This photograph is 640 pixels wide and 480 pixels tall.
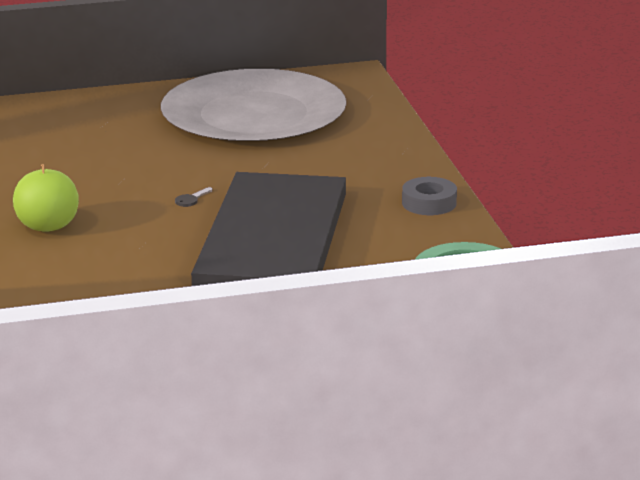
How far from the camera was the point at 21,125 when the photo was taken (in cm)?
226.1

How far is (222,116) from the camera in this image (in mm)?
2269

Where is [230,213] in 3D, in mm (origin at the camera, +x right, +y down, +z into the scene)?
(-98, -29, 1980)

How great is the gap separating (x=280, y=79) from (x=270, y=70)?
27 mm

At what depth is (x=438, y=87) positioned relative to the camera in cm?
429.1

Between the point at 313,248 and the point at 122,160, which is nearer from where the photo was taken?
the point at 313,248

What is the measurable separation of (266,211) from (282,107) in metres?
0.339

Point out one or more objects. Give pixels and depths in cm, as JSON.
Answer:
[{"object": "key", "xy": [190, 198], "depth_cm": 205.7}]

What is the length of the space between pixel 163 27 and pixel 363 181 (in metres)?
0.417

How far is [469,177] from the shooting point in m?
3.838

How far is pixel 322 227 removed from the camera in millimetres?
1946

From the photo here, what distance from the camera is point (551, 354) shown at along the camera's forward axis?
4.474ft

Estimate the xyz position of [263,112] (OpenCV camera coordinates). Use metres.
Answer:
(-0.071, -0.161, 2.279)

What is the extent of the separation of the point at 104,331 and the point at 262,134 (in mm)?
954

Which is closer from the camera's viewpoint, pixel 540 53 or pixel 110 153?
pixel 110 153

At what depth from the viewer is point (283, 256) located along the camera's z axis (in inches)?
74.29

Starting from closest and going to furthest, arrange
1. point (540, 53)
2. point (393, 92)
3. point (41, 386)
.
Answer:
point (41, 386) → point (393, 92) → point (540, 53)

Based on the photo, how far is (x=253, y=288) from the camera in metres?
1.287
